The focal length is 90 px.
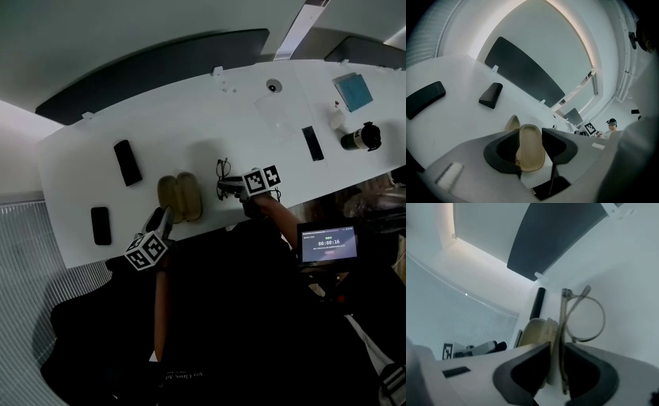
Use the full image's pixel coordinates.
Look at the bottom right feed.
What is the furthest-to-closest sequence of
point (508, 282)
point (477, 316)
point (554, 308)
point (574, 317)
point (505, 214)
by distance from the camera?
point (508, 282) → point (477, 316) → point (505, 214) → point (554, 308) → point (574, 317)

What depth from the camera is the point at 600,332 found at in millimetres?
122

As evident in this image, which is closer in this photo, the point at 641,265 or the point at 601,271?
the point at 641,265

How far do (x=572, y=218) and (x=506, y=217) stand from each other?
473 millimetres

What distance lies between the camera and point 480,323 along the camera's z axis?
791 millimetres

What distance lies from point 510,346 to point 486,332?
0.753 ft

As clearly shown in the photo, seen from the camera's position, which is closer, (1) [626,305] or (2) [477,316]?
(1) [626,305]

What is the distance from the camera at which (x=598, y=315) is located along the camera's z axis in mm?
142

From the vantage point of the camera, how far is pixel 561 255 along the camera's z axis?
433 mm

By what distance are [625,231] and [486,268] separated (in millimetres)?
1032

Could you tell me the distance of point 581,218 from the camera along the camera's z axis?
23.3 centimetres

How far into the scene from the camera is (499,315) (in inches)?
33.81

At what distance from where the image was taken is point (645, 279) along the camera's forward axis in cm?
7.0

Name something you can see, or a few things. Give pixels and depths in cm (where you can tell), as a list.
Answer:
- glasses (561, 323)
- round lens (586, 319): 16.7 cm

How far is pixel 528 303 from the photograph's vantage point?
0.68m

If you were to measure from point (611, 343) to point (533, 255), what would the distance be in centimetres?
52.7

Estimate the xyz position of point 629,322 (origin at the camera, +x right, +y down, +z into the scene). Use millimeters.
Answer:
(131, 29, 85)

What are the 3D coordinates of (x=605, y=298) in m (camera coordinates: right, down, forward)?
(0.131, -0.010, 0.137)
